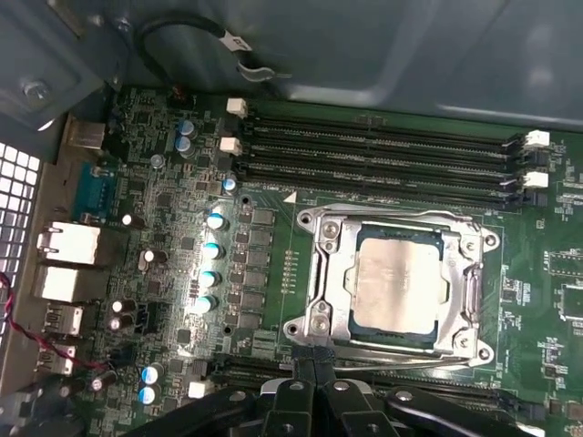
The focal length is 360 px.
How far is the green motherboard at pixel <265, 264> away from the cpu at pixel <398, 288>? Answer in centimeters. Return JSON. -> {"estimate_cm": 6.6}
Quick one: depth of the cpu at pixel <398, 288>? Answer in centimeters. Return JSON. -> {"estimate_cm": 17.5}
Camera distance of the green motherboard at pixel <265, 264>? Answer in centimeters. Return JSON. -> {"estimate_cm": 18.0}
How far are the spot at <181, 329> and the spot at <454, 82> from each other? Answer in centimeters. Return JSON. -> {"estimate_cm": 17.6}
Estimate depth: the spot at <322, 120>. Answer in centimeters. Return JSON. -> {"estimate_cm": 19.1}
Which is farther from the spot the photo was taken from, the spot at <536, 68> or the spot at <181, 329>? Return JSON. -> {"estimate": "spot at <181, 329>"}
